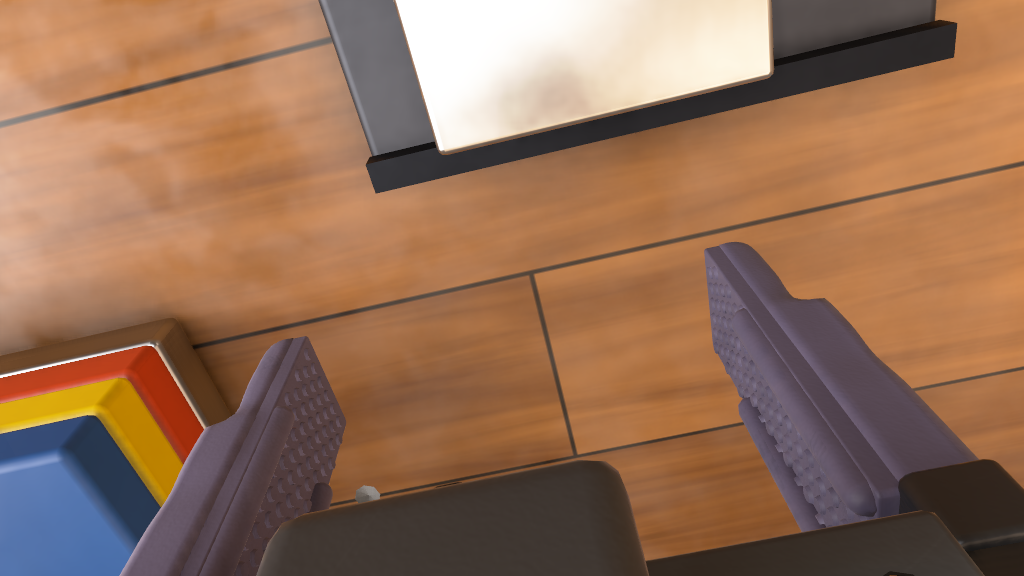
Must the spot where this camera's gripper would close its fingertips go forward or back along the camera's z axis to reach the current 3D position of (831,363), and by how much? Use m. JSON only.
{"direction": "back", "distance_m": 0.054}

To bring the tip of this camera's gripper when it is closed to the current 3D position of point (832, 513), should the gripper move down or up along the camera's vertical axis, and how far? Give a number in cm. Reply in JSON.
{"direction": "down", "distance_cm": 2.2}

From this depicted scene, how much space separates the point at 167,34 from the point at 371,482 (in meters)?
0.25

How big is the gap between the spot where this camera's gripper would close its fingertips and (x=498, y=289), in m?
0.15

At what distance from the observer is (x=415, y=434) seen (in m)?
0.35

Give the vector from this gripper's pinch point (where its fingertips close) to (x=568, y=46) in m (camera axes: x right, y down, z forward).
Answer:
(0.018, -0.093, 0.055)

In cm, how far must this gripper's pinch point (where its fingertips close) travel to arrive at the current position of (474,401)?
19.1

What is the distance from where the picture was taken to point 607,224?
0.30 m

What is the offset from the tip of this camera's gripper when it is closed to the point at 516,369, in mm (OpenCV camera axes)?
(2, 29, 175)

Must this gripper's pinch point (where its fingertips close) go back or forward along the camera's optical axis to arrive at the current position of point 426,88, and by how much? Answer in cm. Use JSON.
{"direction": "forward", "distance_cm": 6.0}

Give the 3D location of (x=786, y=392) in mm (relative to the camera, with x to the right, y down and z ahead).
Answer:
(44, 17, 103)

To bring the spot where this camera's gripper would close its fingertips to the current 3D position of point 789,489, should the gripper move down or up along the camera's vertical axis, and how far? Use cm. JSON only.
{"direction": "down", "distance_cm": 2.3}

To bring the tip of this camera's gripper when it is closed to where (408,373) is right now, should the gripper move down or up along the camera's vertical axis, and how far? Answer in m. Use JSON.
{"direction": "down", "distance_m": 0.031}

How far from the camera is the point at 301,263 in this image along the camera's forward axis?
300mm

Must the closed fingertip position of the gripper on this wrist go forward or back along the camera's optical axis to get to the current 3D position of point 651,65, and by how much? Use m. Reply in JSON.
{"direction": "forward", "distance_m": 0.059}

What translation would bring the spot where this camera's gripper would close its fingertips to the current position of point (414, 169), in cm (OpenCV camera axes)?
(-3.8, -5.8, 9.0)

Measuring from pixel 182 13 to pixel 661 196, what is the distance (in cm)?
20.9

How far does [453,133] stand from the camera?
0.740ft

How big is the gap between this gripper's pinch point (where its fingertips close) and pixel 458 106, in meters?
0.10

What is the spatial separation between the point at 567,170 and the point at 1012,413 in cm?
29.2
